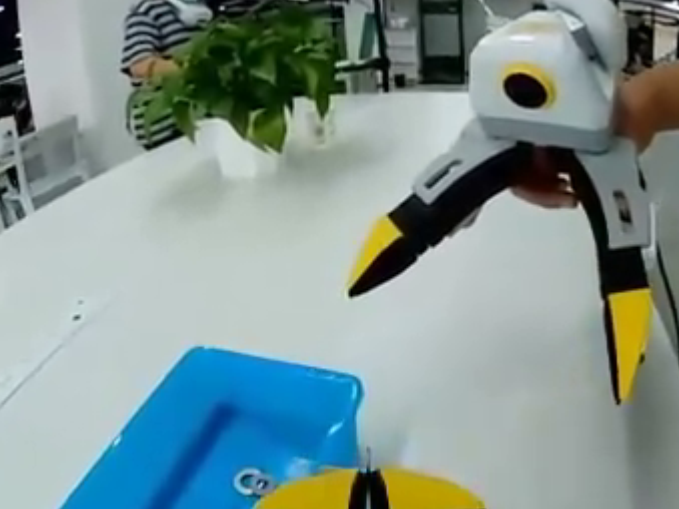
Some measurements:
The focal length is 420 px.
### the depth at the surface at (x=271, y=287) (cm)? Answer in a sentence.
That's 42.8 cm.

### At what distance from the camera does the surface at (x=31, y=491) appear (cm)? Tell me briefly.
Roughly 20.9 cm from the viewpoint.

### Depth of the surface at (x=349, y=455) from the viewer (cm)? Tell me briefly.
Roughly 22.2 cm from the viewpoint.

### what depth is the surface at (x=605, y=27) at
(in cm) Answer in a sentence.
I'd estimate 14.9 cm.

